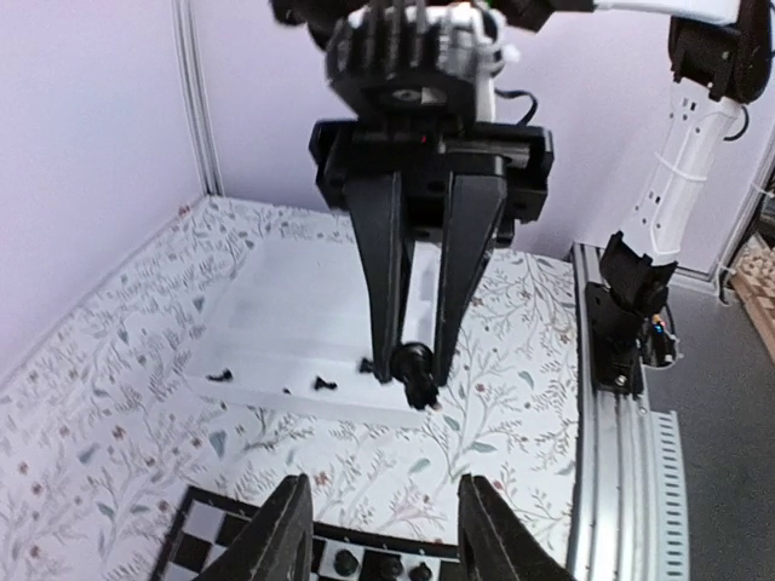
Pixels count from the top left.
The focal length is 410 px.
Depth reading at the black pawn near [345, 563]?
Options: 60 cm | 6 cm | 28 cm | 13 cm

28 cm

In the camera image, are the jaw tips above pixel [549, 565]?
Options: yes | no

yes

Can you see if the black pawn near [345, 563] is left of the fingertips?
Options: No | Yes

Yes

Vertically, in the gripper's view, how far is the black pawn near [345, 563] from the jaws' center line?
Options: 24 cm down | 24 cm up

24 cm down

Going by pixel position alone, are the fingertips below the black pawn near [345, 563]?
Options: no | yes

no

